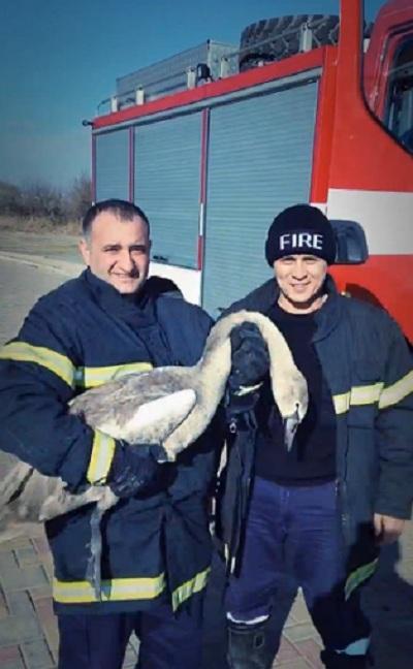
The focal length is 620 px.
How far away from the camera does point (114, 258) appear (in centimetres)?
188

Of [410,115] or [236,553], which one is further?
[410,115]

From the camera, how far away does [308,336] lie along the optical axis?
7.35 feet

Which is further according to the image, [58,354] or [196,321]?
[196,321]

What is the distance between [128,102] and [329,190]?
507cm

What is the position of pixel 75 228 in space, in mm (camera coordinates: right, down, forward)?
(-7240, -5867, 34156)

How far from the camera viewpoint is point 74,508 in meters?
1.78

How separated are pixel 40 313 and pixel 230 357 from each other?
0.59 m

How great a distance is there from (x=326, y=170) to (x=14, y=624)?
330 centimetres

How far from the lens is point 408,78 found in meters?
4.20

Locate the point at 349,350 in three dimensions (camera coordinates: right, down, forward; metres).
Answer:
(0.51, 0.06, 2.18)

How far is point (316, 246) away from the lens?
222 cm

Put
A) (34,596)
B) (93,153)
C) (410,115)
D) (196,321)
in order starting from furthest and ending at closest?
(93,153), (410,115), (34,596), (196,321)

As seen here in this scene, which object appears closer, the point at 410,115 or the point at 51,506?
the point at 51,506

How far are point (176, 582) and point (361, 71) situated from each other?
3495 mm

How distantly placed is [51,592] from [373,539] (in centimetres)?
175

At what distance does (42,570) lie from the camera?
335 centimetres

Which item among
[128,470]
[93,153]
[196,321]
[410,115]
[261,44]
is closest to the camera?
[128,470]

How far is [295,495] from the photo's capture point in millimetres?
2232

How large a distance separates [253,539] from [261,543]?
35 millimetres

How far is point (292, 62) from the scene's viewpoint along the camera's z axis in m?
4.46

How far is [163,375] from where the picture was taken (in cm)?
182

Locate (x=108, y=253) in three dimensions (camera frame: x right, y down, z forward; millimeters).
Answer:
(-298, -247, 1879)
